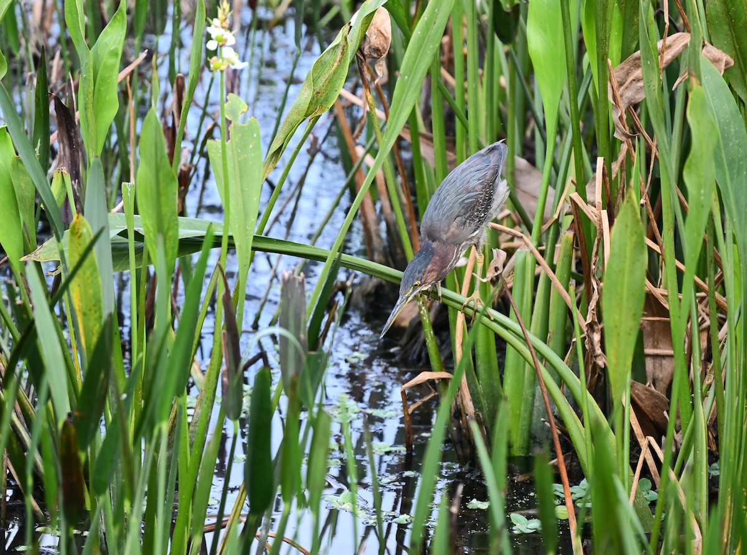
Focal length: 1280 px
Does the green heron stretch wider than 0.05 meters?
(A) Yes (B) No
A
Which is the closer of the two, the green heron or the withered curled leaf @ column 635, row 76?
(A) the withered curled leaf (B) the green heron
A
